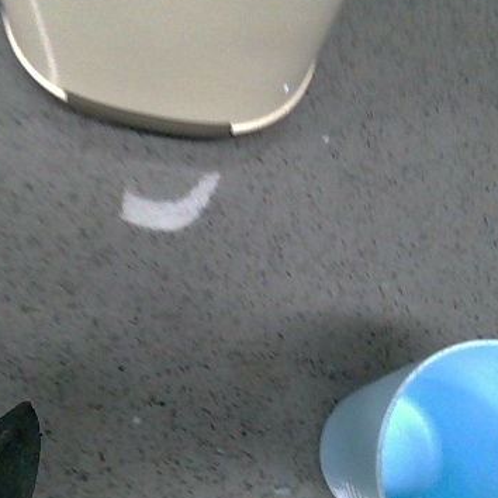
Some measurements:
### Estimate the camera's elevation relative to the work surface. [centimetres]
Approximately 24.0 centimeters

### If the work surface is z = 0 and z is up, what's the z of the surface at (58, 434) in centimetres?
Approximately 0.0 centimeters

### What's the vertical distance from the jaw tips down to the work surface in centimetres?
Approximately 14.0 centimeters

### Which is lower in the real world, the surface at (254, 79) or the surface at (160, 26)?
The surface at (254, 79)

